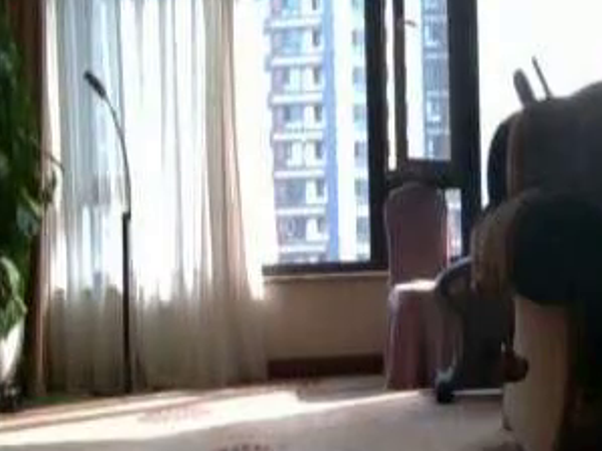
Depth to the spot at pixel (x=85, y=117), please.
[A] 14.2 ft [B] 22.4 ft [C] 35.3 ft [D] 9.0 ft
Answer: A
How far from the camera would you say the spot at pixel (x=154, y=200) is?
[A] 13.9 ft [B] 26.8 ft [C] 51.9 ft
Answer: A
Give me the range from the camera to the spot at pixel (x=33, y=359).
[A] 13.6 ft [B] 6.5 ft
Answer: A
